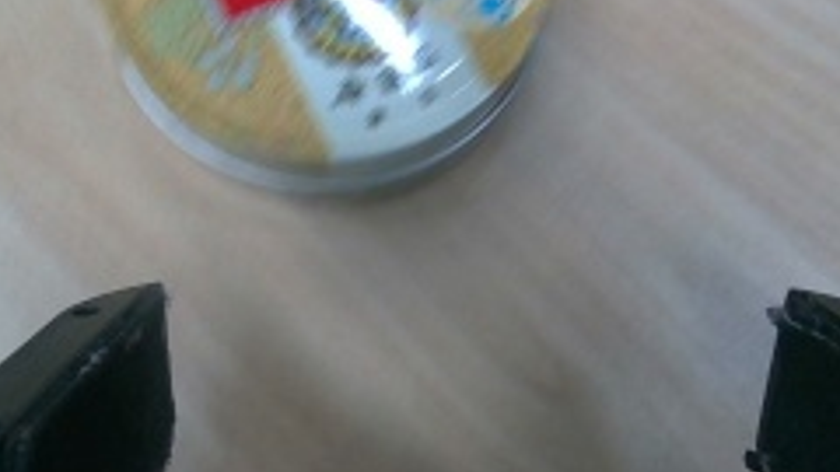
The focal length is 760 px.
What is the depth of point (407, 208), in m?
0.134
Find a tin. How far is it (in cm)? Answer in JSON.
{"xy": [327, 15], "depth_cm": 11.2}
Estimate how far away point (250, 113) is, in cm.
10.9
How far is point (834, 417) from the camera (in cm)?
8.2
